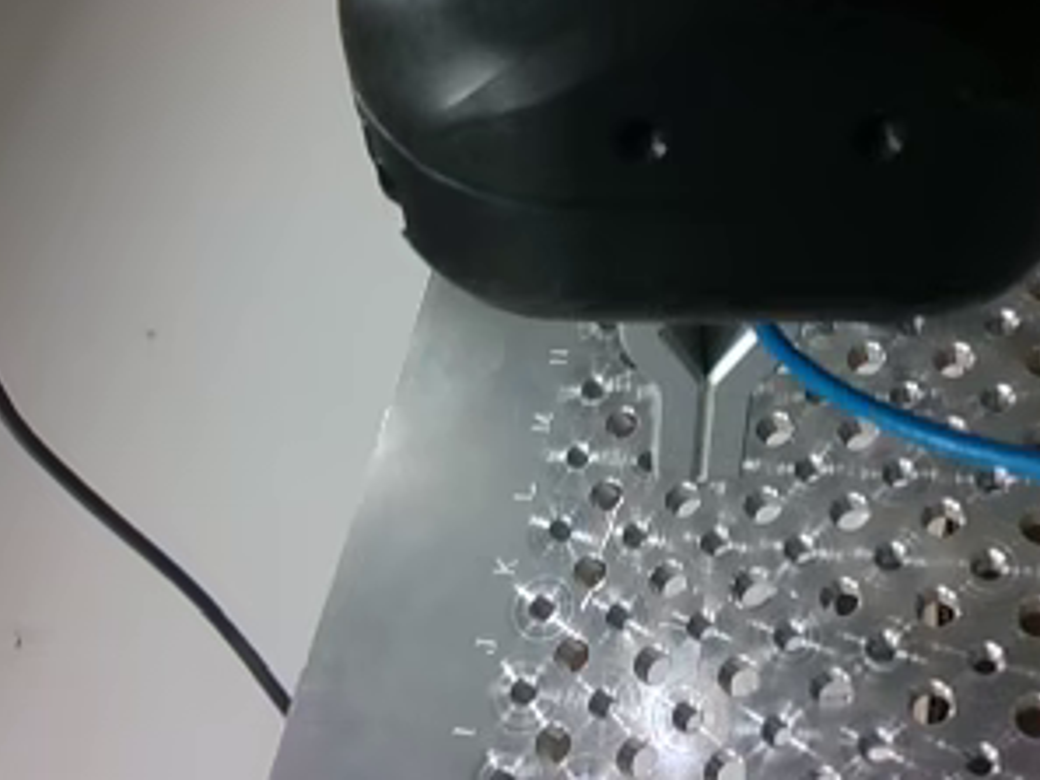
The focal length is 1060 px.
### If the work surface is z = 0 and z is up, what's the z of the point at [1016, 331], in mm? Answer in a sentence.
Measured up from the work surface, the point at [1016, 331] is at 0 millimetres.

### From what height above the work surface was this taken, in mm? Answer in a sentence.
The lens's height over the work surface is 231 millimetres.

